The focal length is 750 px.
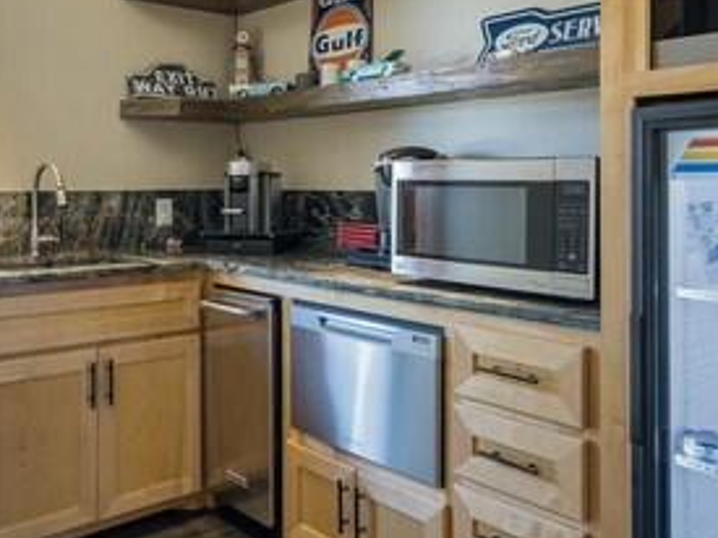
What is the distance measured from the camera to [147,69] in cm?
324

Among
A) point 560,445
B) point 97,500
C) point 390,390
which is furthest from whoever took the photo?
point 97,500

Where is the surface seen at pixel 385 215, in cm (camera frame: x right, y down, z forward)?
(7, -19, 260)

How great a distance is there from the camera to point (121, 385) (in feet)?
8.58

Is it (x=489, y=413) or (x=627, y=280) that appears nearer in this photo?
(x=627, y=280)

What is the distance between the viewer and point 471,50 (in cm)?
264

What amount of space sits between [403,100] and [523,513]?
136 cm

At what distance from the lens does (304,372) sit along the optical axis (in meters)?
2.43

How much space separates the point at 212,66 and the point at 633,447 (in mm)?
2623

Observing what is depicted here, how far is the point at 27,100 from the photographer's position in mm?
2874

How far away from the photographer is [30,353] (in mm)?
2374

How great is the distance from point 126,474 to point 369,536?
93 centimetres

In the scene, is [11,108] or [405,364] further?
[11,108]

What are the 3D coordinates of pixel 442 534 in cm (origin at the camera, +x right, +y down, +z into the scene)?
(20, 68, 209)

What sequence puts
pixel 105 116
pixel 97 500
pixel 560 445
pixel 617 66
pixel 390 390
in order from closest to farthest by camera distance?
pixel 617 66, pixel 560 445, pixel 390 390, pixel 97 500, pixel 105 116

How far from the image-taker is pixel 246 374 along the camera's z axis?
2.63m

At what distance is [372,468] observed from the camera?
2.27 meters

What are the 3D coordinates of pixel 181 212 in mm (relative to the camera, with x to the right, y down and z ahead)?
(-839, -266, 3408)

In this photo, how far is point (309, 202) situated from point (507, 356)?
1.53 m

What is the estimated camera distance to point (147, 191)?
329 cm

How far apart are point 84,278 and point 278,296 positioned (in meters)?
0.66

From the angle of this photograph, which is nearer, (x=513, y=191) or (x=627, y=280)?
(x=627, y=280)

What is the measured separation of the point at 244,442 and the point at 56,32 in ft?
5.98
